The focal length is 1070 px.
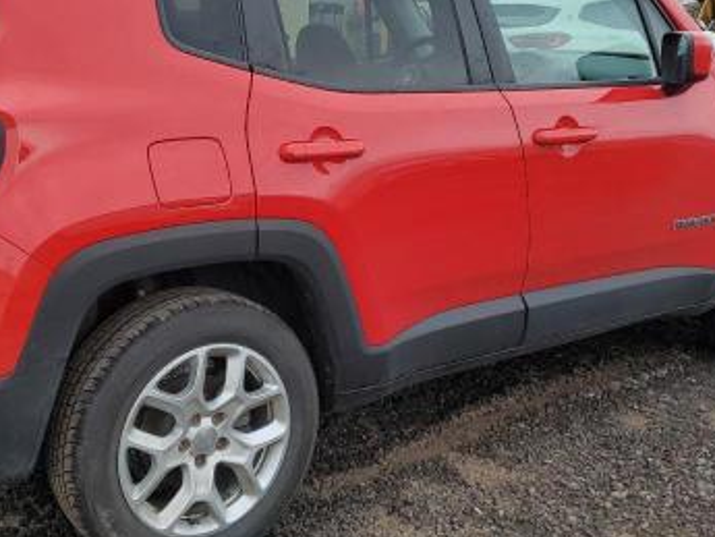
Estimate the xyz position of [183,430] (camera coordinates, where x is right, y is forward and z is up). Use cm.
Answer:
(-46, 280, -42)

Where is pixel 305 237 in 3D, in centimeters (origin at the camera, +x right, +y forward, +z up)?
(-14, 286, 8)

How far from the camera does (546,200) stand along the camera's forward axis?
11.4ft

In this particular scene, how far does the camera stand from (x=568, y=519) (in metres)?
3.25

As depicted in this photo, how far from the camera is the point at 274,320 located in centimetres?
290

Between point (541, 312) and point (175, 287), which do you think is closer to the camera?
point (175, 287)

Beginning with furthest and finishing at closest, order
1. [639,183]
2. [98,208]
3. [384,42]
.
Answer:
[639,183] → [384,42] → [98,208]

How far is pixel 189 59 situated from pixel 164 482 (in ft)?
3.76

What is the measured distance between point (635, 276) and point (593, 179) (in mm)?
481

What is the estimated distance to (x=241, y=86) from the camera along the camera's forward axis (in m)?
2.78

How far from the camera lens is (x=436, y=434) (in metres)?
3.80

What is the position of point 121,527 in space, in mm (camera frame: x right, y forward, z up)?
(-599, 2725, -654)

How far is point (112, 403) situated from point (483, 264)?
1.28 metres

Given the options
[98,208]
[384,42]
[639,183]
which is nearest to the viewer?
[98,208]

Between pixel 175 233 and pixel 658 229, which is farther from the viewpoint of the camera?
pixel 658 229

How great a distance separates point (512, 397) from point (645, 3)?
1571 millimetres

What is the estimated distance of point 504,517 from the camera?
3244 millimetres

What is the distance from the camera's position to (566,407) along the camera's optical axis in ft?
13.3

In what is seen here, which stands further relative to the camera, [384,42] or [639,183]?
[639,183]

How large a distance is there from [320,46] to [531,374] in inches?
75.3

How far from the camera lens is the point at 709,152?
3987 millimetres

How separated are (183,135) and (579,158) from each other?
147 centimetres

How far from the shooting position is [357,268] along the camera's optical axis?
3009 millimetres
